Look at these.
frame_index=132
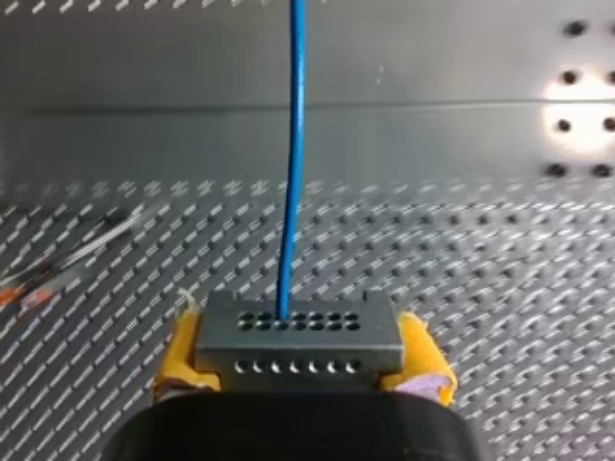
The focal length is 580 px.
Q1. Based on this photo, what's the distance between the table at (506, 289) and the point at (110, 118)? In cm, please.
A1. My estimate is 31.4 centimetres.

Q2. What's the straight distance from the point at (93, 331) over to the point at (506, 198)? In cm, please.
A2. Roughly 33.1 centimetres in a straight line.

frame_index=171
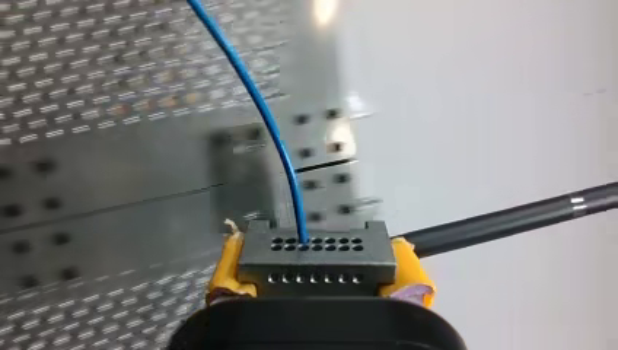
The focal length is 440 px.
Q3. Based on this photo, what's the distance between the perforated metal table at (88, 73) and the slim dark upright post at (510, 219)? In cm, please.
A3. roughly 43.7 centimetres

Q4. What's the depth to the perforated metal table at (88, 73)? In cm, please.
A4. I'd estimate 35.7 centimetres.

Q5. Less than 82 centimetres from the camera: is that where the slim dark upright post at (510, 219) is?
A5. yes

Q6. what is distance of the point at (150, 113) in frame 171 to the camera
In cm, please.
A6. That's 36.9 centimetres.

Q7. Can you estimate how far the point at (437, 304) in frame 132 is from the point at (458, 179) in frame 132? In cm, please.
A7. Just about 9.4 centimetres.

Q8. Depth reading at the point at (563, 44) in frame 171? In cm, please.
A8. 46.3 centimetres, roughly.

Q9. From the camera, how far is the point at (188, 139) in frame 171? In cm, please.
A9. Approximately 37.7 centimetres.

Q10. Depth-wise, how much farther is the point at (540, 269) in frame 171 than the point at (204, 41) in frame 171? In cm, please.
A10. Depth difference is 12.4 centimetres.

